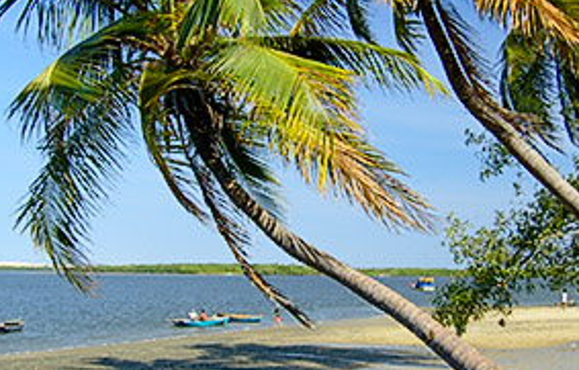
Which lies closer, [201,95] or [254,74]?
[254,74]

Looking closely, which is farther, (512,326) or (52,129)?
(512,326)

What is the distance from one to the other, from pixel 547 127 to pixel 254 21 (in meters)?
7.23

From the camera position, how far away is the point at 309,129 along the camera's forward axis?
5044mm

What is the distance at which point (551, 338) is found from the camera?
30.0 metres

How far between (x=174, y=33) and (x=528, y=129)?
469 cm

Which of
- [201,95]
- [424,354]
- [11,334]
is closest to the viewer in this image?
[201,95]

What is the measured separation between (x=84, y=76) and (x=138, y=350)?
22.1 metres

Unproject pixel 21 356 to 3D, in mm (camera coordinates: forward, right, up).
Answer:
(25567, -8693, -5588)

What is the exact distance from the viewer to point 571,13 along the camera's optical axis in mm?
7597

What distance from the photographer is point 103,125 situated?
22.0 ft

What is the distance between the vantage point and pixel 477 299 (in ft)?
32.4

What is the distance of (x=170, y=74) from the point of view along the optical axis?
590 cm

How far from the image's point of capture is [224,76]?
5.73 metres

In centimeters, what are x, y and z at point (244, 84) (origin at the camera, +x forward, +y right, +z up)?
(520, -30, 67)

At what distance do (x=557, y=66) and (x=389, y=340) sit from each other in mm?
20374

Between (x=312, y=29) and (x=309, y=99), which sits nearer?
(x=309, y=99)

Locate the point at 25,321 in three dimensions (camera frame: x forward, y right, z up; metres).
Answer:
(43.04, -14.40, -7.50)

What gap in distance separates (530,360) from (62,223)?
1899cm

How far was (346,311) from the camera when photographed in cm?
5466

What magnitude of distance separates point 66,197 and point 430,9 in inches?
152

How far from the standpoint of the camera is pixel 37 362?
2321cm

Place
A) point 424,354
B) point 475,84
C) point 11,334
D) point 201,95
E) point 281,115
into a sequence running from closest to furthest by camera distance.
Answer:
point 281,115, point 201,95, point 475,84, point 424,354, point 11,334
